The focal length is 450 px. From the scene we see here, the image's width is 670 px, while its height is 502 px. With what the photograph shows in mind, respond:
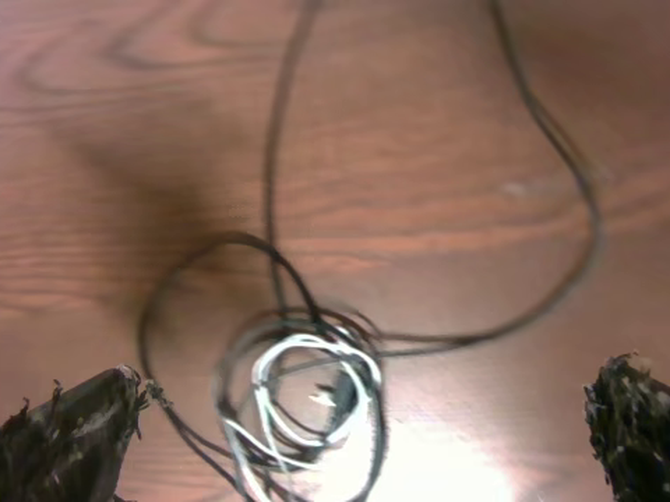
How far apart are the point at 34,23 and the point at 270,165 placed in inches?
12.56

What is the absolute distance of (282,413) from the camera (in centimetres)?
39.6

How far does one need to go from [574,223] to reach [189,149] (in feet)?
1.12

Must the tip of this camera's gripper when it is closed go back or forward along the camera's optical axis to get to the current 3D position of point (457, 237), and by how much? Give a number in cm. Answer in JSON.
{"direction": "forward", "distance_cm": 26.4}

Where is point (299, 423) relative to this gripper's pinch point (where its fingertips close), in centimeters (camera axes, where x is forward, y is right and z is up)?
(29.6, -3.4, -11.4)

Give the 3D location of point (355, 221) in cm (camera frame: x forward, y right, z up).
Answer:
(38.3, 1.8, 2.5)

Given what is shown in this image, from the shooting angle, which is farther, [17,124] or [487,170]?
[17,124]

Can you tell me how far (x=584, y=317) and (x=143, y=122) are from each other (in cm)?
42.8

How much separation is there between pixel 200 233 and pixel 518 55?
1.025 feet

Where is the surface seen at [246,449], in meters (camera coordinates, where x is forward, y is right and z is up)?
(0.403, -0.078, -0.176)

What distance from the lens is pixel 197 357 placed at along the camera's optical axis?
420 mm

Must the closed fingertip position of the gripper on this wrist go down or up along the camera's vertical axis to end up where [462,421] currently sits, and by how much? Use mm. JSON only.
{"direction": "down", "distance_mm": 101}

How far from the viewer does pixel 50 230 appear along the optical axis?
47.1cm

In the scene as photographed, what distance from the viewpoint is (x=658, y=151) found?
0.32m

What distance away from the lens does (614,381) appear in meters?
0.08

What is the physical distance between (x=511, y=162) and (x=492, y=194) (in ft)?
0.10

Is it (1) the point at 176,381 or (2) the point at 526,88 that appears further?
(1) the point at 176,381

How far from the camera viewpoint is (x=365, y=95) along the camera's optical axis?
1.263ft

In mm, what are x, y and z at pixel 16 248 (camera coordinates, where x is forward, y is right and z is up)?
(483, -331, 2)

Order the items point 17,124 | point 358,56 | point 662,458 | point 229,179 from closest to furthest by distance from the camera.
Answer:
point 662,458
point 358,56
point 229,179
point 17,124

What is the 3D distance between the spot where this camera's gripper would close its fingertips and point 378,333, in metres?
0.28

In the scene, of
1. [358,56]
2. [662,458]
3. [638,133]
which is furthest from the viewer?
[358,56]

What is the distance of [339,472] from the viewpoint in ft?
1.24

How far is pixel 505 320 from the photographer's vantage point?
34.7cm

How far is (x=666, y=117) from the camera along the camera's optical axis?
1.050 feet

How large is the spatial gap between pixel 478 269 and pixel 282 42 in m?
0.26

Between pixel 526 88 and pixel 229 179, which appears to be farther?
pixel 229 179
